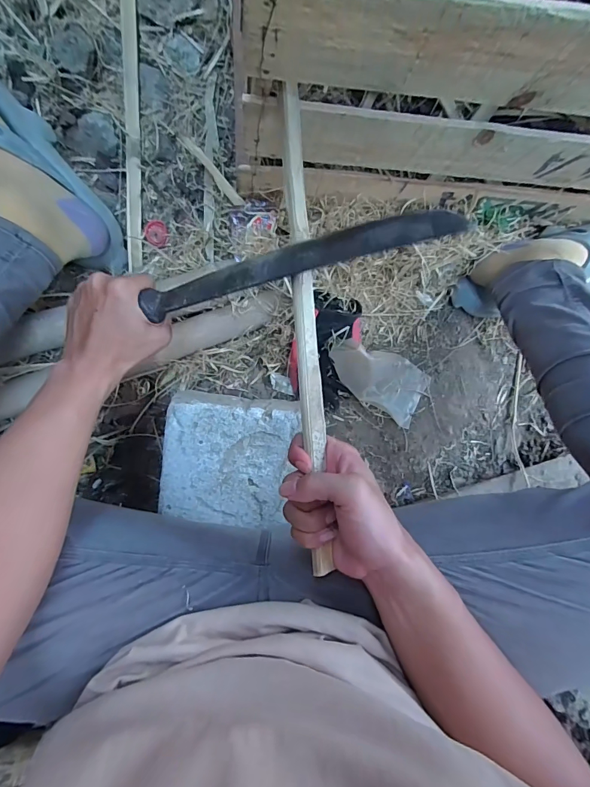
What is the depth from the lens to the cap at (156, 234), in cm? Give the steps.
Opposite edges: (157, 219), (157, 248)
Physical size parallel to the image plane ≈ 4.1 cm
Size in the image = 248 - 219 = 29 px
Focal length ≈ 390 px
Depth = focal length * physical size / size in the image = 390 * 4.1 / 29 = 55.1 cm
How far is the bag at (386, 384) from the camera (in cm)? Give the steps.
Opposite edges: (331, 347), (418, 403)
Physical size parallel to the image plane ≈ 15.5 cm
Size in the image = sqrt((418 - 331)^2 + (403 - 347)^2) = 103 px
Depth = focal length * physical size / size in the image = 390 * 15.5 / 103 = 58.7 cm
